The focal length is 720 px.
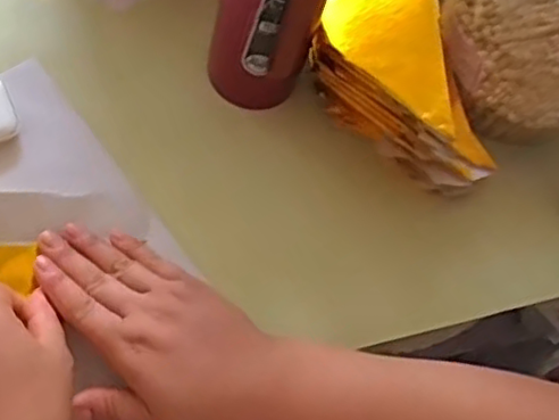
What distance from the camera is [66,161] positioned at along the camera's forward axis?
0.470 metres

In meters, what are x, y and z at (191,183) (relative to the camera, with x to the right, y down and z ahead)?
(-0.065, -0.019, 0.516)

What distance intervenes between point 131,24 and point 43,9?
7.1cm

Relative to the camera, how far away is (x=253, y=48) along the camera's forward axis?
1.519ft

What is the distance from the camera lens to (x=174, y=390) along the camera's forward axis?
399 millimetres

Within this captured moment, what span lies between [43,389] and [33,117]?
201 mm

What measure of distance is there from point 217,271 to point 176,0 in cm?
21.4

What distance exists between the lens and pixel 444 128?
453 millimetres

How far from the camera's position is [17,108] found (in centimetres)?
47.6

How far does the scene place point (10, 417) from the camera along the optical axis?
0.347 metres

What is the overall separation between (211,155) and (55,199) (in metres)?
0.121

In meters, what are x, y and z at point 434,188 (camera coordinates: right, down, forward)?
(0.101, -0.016, 0.508)

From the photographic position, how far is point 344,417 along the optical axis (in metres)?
0.401

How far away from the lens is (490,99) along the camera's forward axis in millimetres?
513

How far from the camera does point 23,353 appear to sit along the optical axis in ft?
1.183

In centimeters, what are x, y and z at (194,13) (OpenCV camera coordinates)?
(-6.7, -15.4, 54.7)
